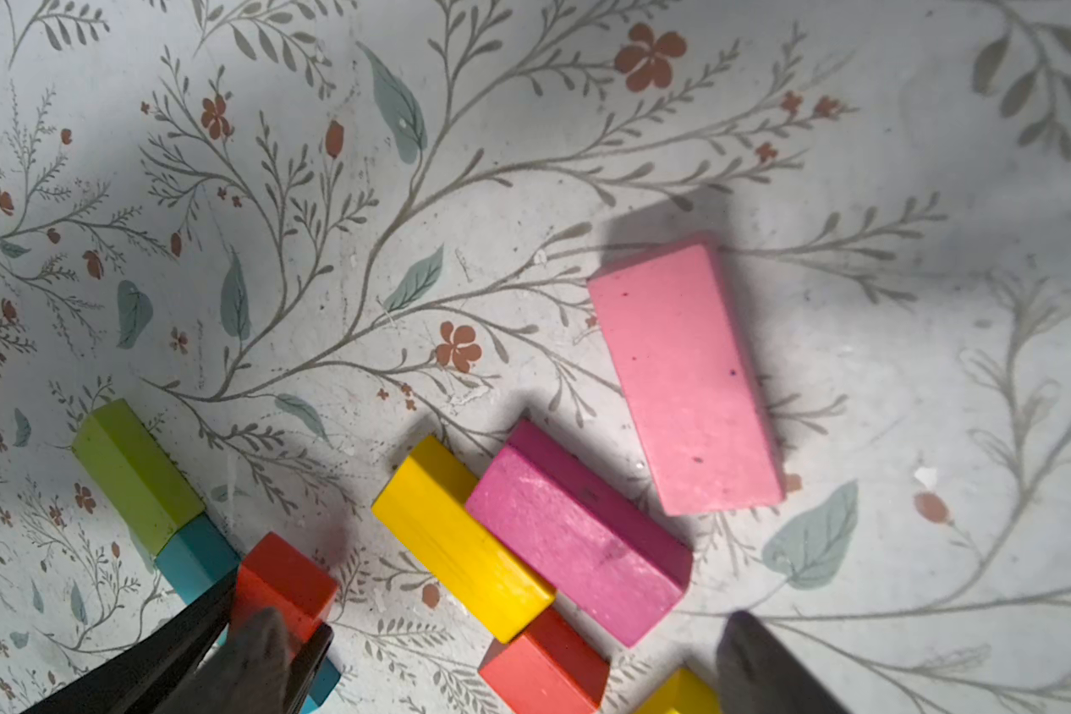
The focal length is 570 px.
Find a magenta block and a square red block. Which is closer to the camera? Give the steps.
Magenta block: pixel (613, 562), depth ≈ 15.5 cm
Square red block: pixel (546, 671), depth ≈ 17.6 cm
Depths: 15.5 < 17.6
Answer: magenta block
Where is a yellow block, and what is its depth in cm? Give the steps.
Location: (422, 512)
Edge pixels: (398, 468), (537, 613)
Apparent size = √((537 - 398)² + (613 - 468)²) = 201 px
True size ≈ 5.9 cm
Depth = focal length · true size / apparent size = 570 · 5.9 / 201 = 16.7 cm
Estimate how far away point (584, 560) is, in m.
0.16
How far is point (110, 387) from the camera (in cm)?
25.3
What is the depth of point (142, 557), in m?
0.28
